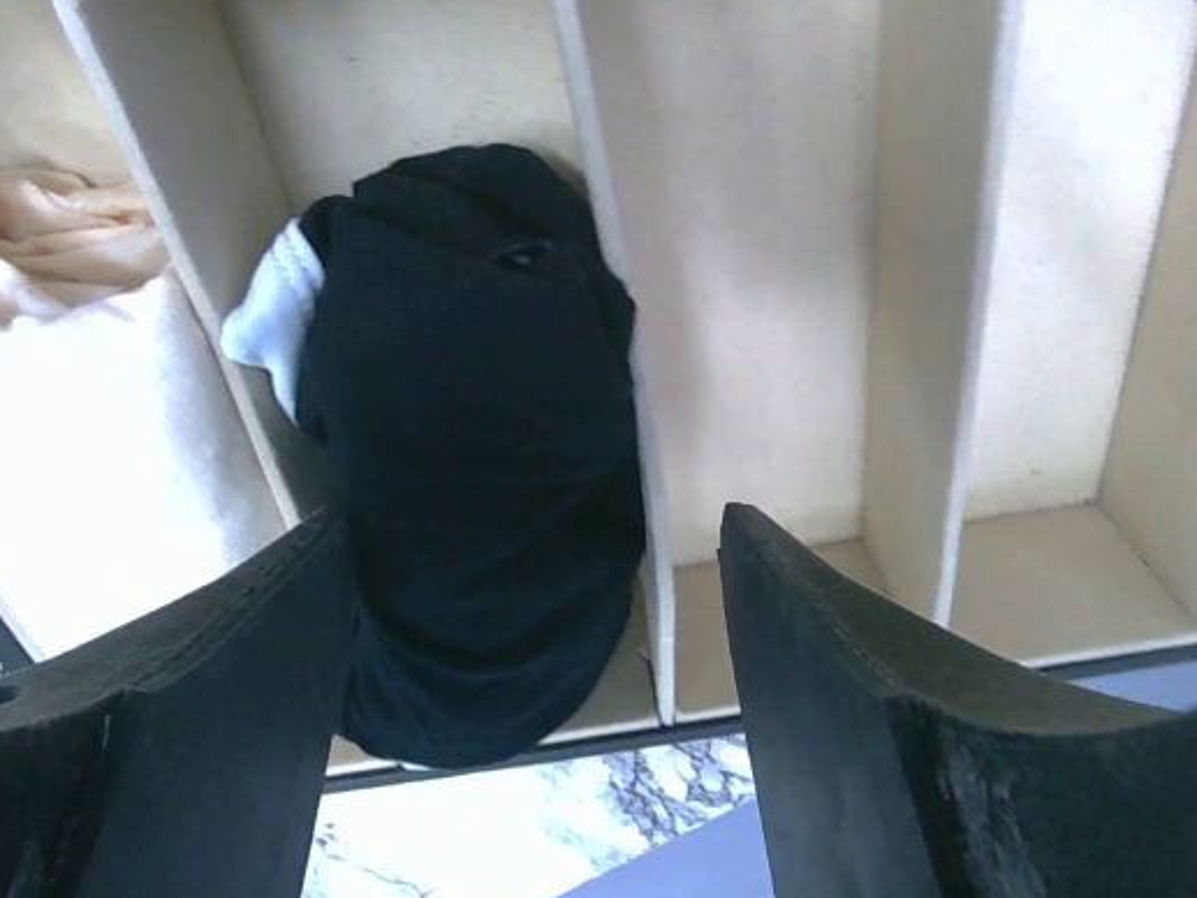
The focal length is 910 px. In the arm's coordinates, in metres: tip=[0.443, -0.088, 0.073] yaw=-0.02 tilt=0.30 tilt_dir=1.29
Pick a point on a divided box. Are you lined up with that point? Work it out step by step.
Divided box: at (804, 262)
Going straight down, the gripper lands at: (541, 525)
Error right in the image ≈ 0.057 m
Error up in the image ≈ 0.020 m
Image right, in the arm's axes = (cos(yaw), sin(yaw)) = (cos(-0.02), sin(-0.02)) = (1.000, -0.020)
Image up, in the arm's axes = (-sin(yaw), cos(yaw)) = (0.020, 1.000)
Move = error right * image right + error up * image up = 0.057 * (1.000, -0.020) + 0.020 * (0.020, 1.000) = (0.057, 0.019) m
New position = tip + move = (0.443, -0.088) + (0.057, 0.019) = (0.500, -0.069) m
Length of the move = sqrt(0.057^2 + 0.019^2) = 0.060 m
Lined up (within 0.02 m)? 0.060 >= 0.02, so no
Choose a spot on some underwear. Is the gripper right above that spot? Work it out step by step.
Underwear: at (468, 427)
Going straight down, the gripper lands at: (541, 525)
Error right in the image ≈ -0.010 m
Error up in the image ≈ 0.020 m
Image right, in the arm's axes = (cos(yaw), sin(yaw)) = (cos(-0.02), sin(-0.02)) = (1.000, -0.020)
Image up, in the arm's axes = (-sin(yaw), cos(yaw)) = (0.020, 1.000)
Move = error right * image right + error up * image up = -0.010 * (1.000, -0.020) + 0.020 * (0.020, 1.000) = (-0.010, 0.020) m
New position = tip + move = (0.443, -0.088) + (-0.010, 0.020) = (0.433, -0.068) m
Length of the move = sqrt((-0.010)^2 + 0.020^2) = 0.022 m
Lined up (within 0.02 m)? 0.022 >= 0.02, so no
